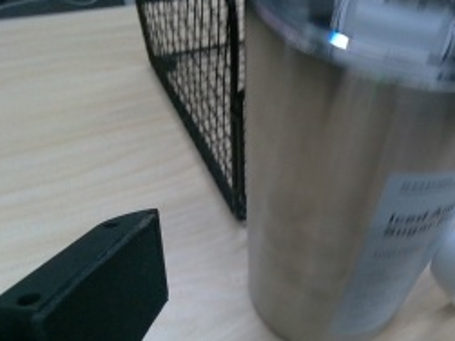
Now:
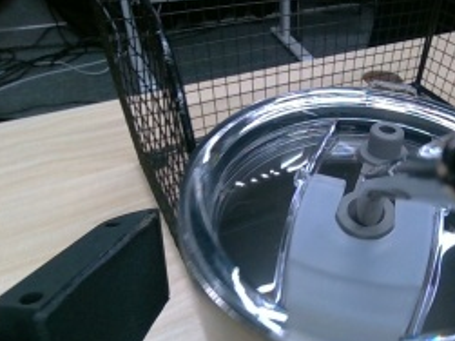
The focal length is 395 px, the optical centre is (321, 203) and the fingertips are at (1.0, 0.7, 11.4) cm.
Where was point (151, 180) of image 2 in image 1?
[163, 80]
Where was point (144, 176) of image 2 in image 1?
[155, 77]
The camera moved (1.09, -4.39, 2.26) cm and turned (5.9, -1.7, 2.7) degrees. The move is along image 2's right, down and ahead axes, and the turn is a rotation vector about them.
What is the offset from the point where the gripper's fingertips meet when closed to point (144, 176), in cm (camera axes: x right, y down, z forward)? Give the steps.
Match in image 1: (155, 77)
Lens distortion: small
Without the rotation = (155, 77) rotated by (-5.9, 1.7, -2.7) degrees = (168, 129)
Disparity in y = 129 − 176 = -47 px
Pixels from centre = 129 − 203 = -74 px
Depth = (focal length × move down − pixels from centre × move ahead) ÷ disparity = (395 × (-4.39) − (-74) × 2.26) ÷ (-47) = (-1734.05 − (-167.24)) ÷ (-47) = -1566.81 ÷ (-47) = 33.3 cm
Right of the camera = (x − centre x) × depth ÷ focal length = (144 − 321) × 33.3 ÷ 395 = -14.9 cm
Down from the camera = (y − centre y) × depth ÷ focal length = (176 − 203) × 33.3 ÷ 395 = -2.3 cm
From the fingertips = (right, down, depth) − fingertips = (-14.9, -2.3, 33.3) − (1.0, 0.7, 11.4) = (-15.9, -3.0, 21.9) cm
Would closing now pinch that exact spot? no
